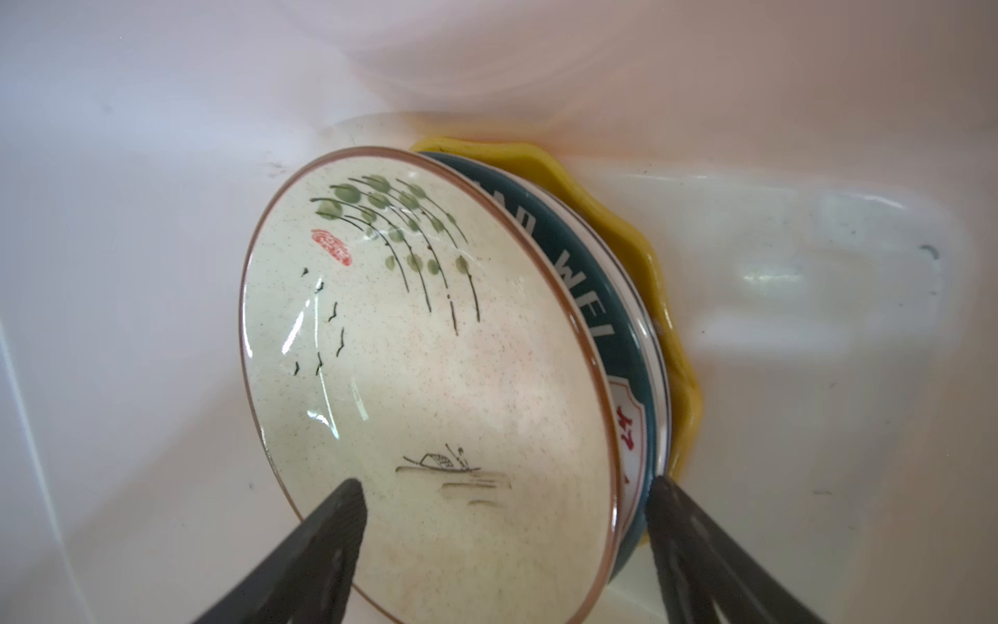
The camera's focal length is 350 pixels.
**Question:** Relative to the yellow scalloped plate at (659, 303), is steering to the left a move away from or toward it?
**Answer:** away from

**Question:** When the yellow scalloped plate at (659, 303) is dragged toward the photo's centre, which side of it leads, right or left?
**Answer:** left

